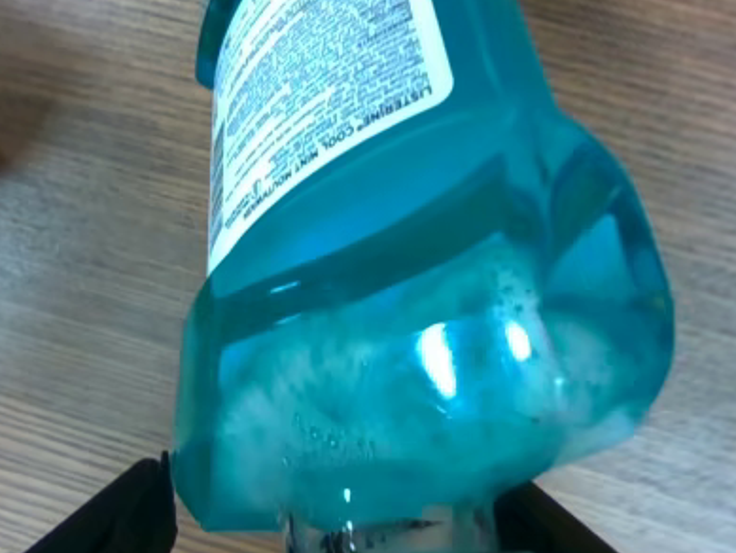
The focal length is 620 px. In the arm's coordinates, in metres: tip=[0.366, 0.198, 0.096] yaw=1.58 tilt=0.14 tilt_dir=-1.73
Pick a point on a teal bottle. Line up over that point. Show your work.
Teal bottle: pixel (430, 334)
Spot straight below the gripper: (373, 244)
Error right in the image ≈ 0.013 m
Error up in the image ≈ 0.036 m (as if seen from straight overhead; perspective puts the point's pixel below the landing spot)
Image right, in the arm's axes = (cos(yaw), sin(yaw)) = (cos(1.58), sin(1.58)) = (-0.009, 1.000)
Image up, in the arm's axes = (-sin(yaw), cos(yaw)) = (-1.000, -0.009)
Move = error right × image right + error up × image up = 0.013 × (-0.009, 1.000) + 0.036 × (-1.000, -0.009) = (-0.036, 0.013) m
New position = tip + move = (0.366, 0.198) + (-0.036, 0.013) = (0.330, 0.211) m
Distance to move = √((-0.036)² + 0.013²) = 0.038 m
Lined up already (within 0.02 m)? 0.038 ≥ 0.02, so no
